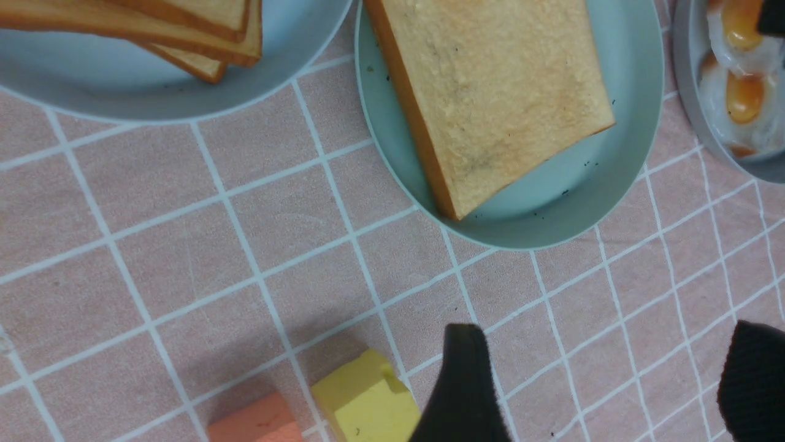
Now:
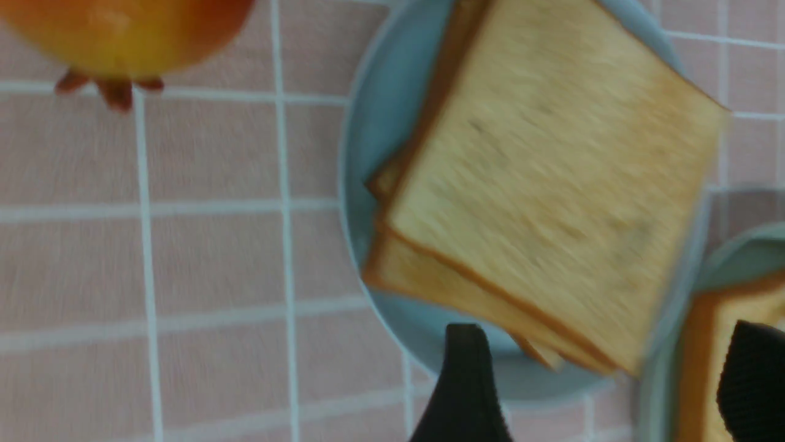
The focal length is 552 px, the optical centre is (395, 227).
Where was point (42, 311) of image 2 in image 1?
out of view
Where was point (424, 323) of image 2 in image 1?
[63, 70]
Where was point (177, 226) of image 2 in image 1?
out of view
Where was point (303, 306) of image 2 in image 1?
out of view
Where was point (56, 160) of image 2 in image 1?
out of view
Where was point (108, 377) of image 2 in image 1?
out of view
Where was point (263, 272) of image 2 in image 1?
out of view
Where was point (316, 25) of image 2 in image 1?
out of view
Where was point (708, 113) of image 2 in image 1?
out of view
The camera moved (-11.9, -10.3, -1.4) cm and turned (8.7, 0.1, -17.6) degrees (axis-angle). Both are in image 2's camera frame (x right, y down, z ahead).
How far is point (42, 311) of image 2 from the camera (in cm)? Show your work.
Same point in image 1: out of view, so can't triangulate
Depth by eye ≈ 18.6 cm
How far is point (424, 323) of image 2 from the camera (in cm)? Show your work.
Same point in image 1: (63, 70)
Lens distortion: small
Without the rotation = (63, 70) rotated by (-8.7, -0.1, 17.6) degrees = (124, 68)
Disparity in x = 124 − 424 = -300 px
Pixels from centre = 124 − 395 = -271 px
Depth = (focal length × move right − pixels from centre × move ahead) / disparity = (552 × (-11.9) − (-271) × (-1.4)) / (-300) = (-6568.8 − 379.4) / (-300) = -6948.2 / (-300) = 23.2 cm
